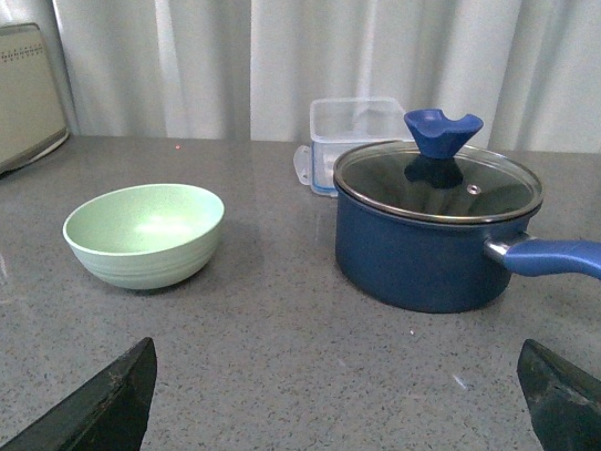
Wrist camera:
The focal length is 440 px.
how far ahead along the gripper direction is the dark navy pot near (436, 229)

20.6 cm from the fingertips.

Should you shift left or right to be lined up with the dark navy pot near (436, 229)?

Pretty sure it's right.

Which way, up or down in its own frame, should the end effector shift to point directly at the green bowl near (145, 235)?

In the end effector's frame, pointing straight at the green bowl near (145, 235) requires the gripper to move down.

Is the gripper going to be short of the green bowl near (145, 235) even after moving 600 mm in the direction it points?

No

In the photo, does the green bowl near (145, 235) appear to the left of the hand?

Yes

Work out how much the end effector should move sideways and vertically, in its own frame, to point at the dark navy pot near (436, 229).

Shift 9.5 cm to the right and 7.6 cm down.

